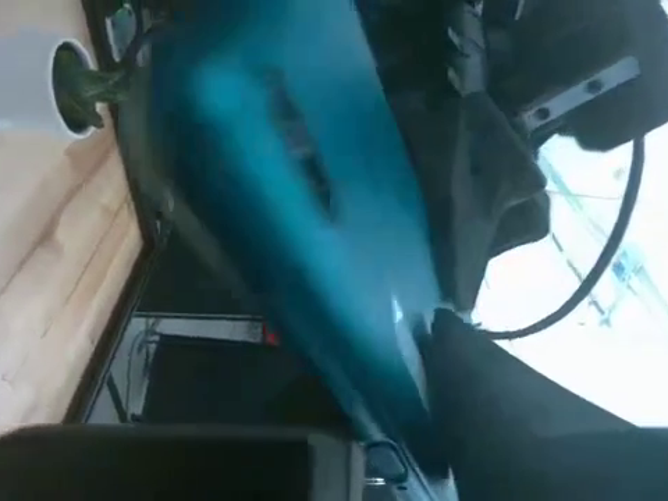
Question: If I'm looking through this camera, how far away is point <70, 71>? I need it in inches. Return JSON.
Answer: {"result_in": 13.8}

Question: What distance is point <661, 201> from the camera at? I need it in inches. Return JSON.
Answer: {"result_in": 108.6}

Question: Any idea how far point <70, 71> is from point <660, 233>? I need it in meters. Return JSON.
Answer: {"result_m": 3.289}

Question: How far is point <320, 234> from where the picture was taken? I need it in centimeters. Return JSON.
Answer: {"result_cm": 6.9}

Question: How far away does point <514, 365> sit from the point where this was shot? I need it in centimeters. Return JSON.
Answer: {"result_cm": 7.5}

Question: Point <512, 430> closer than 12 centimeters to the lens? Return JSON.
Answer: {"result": true}

